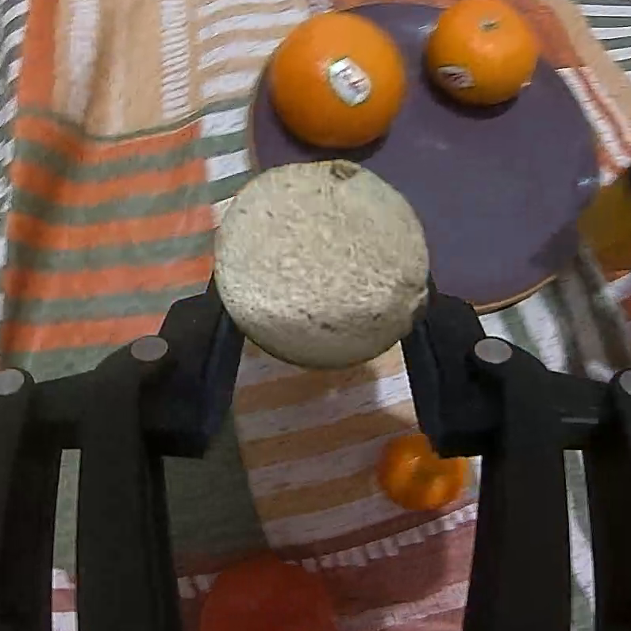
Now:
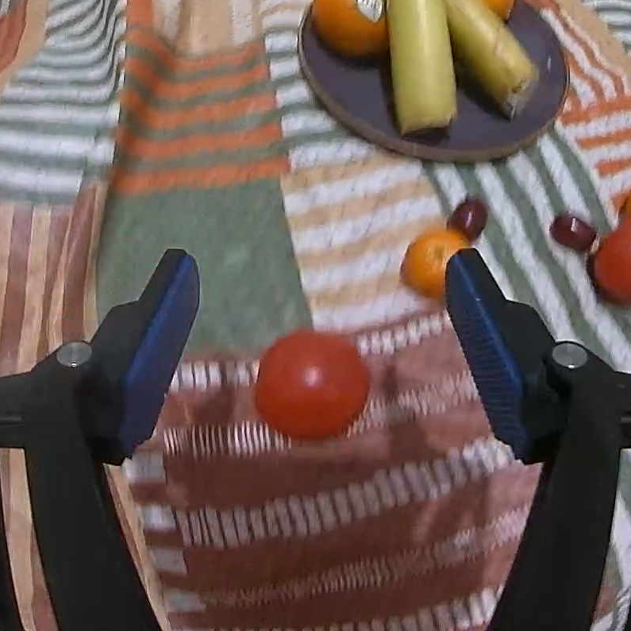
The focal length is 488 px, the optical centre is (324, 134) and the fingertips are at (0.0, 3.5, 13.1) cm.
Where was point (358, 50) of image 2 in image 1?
[329, 140]
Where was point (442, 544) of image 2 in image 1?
out of view
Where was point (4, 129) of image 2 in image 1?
out of view
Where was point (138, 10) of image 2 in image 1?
[34, 79]
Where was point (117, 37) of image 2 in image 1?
[8, 118]
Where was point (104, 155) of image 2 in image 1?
out of view
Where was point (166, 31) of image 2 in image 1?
[71, 107]
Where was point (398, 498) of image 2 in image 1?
out of view
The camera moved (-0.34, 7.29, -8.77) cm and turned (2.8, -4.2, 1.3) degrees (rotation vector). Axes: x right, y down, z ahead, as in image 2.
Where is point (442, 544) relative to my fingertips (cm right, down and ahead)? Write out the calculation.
In image 1: out of view, so can't triangulate
Estimated depth ≈ 14.0 cm
Right of the camera ≈ 4.7 cm
Down from the camera ≈ 16.5 cm
From the fingertips = (right, down, depth) - fingertips = (4.7, 16.5, 14.0) - (0.0, 3.5, 13.1) = (4.7, 13.0, 0.9) cm
Between the fingers? no
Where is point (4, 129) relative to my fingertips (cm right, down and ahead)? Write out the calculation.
In image 1: out of view, so can't triangulate
Estimated depth ≈ 26.8 cm
Right of the camera ≈ -20.8 cm
Down from the camera ≈ -0.3 cm
From the fingertips = (right, down, depth) - fingertips = (-20.8, -0.3, 26.8) - (0.0, 3.5, 13.1) = (-20.8, -3.8, 13.7) cm
Between the fingers? no
